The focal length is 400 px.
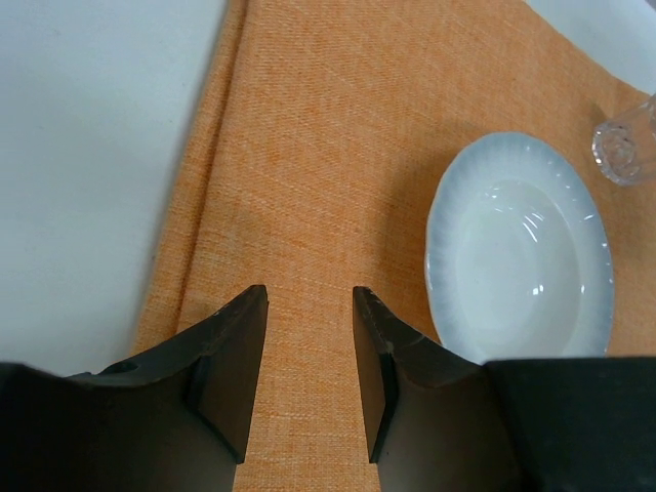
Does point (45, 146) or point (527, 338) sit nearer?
point (45, 146)

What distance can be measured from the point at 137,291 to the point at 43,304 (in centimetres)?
3.6

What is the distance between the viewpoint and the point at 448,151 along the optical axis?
277mm

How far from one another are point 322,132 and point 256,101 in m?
0.041

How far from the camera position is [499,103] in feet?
1.001

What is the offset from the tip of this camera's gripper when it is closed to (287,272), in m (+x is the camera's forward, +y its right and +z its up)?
(0.059, -0.017, 0.006)

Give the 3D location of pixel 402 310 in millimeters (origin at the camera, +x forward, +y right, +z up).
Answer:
(241, 43, -35)

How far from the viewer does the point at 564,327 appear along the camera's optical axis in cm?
28.2

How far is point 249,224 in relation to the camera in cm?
20.1

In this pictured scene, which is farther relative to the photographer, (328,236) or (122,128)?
(328,236)

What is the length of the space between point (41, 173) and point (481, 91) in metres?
0.281

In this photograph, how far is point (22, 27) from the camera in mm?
171

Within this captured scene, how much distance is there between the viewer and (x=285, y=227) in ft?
0.694

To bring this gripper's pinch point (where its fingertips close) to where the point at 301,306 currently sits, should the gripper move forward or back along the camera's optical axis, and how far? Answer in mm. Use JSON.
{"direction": "forward", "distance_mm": 60}

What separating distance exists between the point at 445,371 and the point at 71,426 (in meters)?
0.057

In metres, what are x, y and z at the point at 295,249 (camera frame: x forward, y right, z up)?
(0.213, -0.019, 0.001)

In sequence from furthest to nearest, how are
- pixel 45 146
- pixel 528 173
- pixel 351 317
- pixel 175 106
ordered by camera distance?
pixel 528 173 → pixel 351 317 → pixel 175 106 → pixel 45 146

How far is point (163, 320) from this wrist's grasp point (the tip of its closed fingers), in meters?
0.072

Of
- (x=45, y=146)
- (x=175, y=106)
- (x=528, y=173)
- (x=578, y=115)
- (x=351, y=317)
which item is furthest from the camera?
(x=578, y=115)

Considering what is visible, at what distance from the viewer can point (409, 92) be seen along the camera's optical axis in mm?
266

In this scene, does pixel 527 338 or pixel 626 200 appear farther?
pixel 626 200

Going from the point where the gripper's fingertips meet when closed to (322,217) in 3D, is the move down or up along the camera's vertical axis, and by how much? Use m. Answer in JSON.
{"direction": "up", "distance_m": 0.035}

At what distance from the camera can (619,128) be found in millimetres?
358

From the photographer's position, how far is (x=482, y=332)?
0.260 m

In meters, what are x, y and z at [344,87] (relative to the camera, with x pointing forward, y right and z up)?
(0.241, 0.008, 0.099)

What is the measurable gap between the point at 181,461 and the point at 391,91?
24.4cm

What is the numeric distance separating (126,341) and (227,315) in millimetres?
93
